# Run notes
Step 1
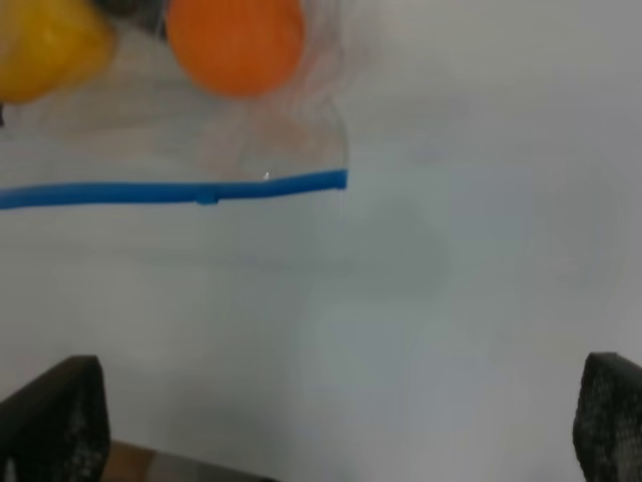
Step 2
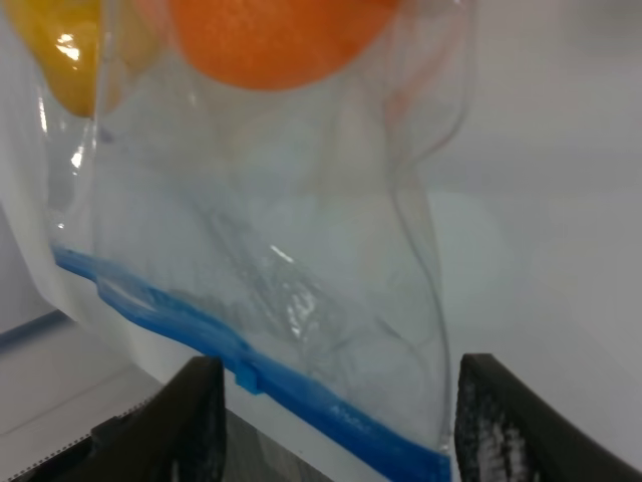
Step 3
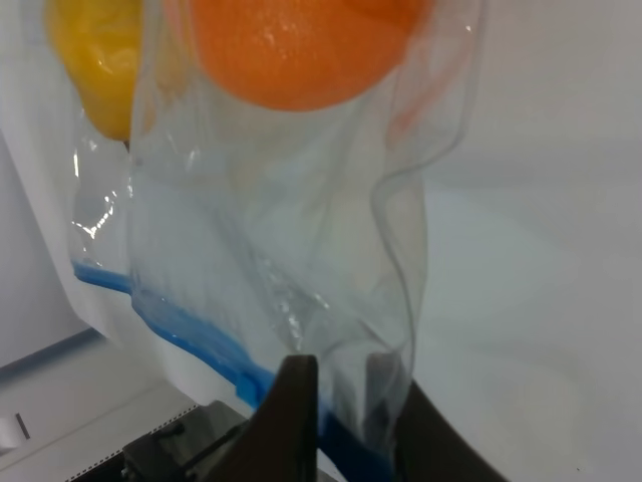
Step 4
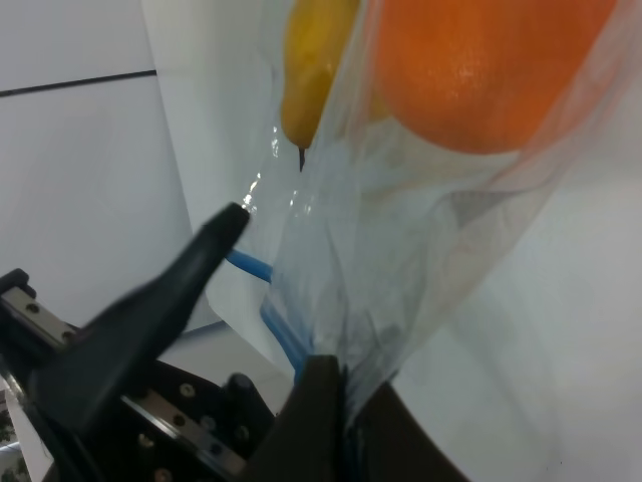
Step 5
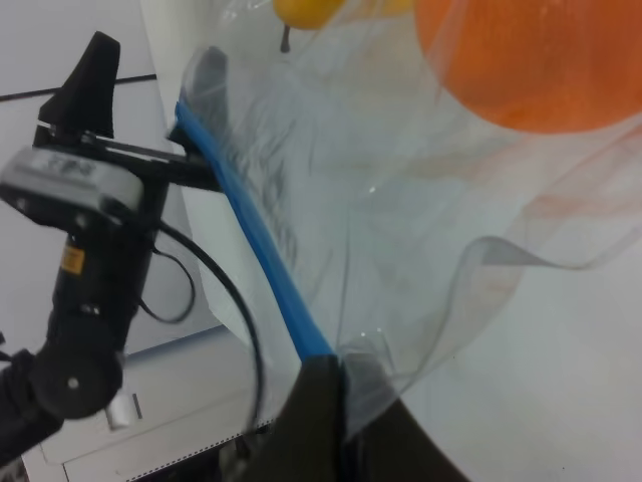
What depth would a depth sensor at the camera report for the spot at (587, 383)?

Roughly 29.3 centimetres

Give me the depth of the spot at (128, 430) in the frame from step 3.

Roughly 150.8 centimetres

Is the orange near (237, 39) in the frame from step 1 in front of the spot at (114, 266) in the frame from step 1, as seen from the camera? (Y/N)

Y

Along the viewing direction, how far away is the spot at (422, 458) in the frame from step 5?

Roughly 8.3 centimetres

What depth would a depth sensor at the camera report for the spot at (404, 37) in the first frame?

Roughly 37.6 centimetres

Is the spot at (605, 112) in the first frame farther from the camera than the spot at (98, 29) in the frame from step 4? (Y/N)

N

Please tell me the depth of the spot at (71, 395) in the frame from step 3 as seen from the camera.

Roughly 139.7 centimetres

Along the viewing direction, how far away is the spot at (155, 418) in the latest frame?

Roughly 147.2 centimetres

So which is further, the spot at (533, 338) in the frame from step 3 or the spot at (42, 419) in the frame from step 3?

The spot at (42, 419) in the frame from step 3

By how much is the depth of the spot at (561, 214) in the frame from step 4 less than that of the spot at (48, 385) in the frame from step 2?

111.8 centimetres

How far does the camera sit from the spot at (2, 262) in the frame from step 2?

Roughly 84.8 centimetres

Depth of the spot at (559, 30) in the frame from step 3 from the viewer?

Roughly 19.1 centimetres

